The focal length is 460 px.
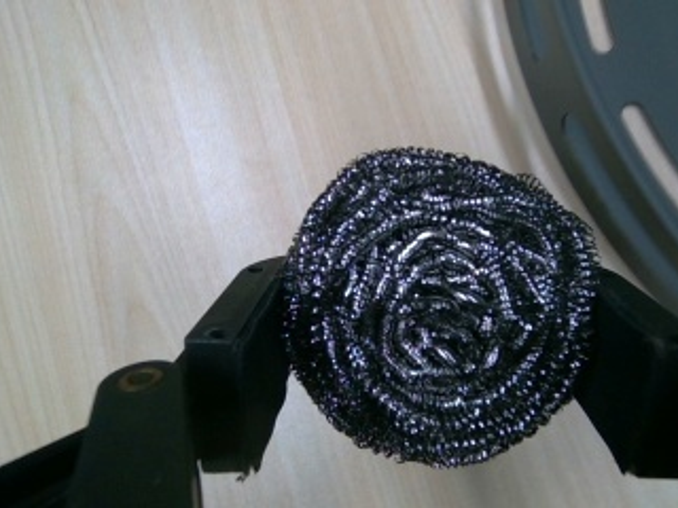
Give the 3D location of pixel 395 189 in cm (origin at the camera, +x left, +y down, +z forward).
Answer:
(-0.9, -1.0, 6.8)

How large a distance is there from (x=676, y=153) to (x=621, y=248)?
4.0 centimetres

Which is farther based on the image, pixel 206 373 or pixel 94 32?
pixel 94 32

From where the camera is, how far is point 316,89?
0.568 feet

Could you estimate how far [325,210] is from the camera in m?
0.073

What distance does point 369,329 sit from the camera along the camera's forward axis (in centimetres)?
6.5

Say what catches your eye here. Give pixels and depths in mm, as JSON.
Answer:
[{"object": "round steel-wool scourer", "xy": [441, 307], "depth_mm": 63}]

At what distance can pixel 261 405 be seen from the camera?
0.075m

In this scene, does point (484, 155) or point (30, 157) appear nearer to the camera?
point (484, 155)

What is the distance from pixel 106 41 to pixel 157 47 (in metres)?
0.021

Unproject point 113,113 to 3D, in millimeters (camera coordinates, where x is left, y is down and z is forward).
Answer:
(86, -54, 184)

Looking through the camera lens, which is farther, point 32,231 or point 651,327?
point 32,231

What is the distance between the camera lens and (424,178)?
0.068 metres

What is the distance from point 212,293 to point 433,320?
12.9cm

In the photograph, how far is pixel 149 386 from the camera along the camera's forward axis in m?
0.063

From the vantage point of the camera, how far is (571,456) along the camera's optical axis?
15.7 centimetres

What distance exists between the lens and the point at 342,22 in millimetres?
172
